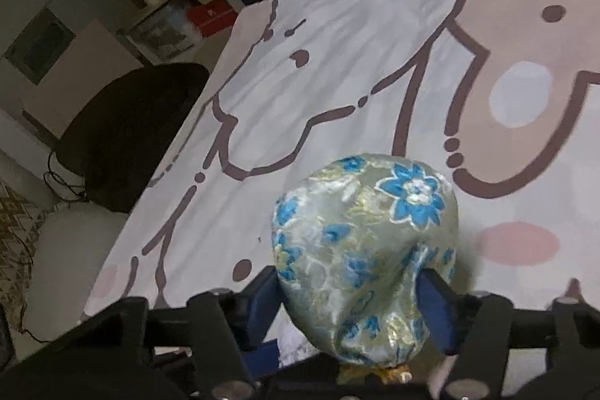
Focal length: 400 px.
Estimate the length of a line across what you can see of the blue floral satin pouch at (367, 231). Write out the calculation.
Real span ~ 7.3 cm
Endpoints: (321, 351), (397, 157)
Apparent span = sqrt((397 - 321)**2 + (351 - 157)**2) = 208 px
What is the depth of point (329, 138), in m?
0.346
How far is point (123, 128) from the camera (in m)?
0.965
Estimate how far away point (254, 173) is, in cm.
36.7
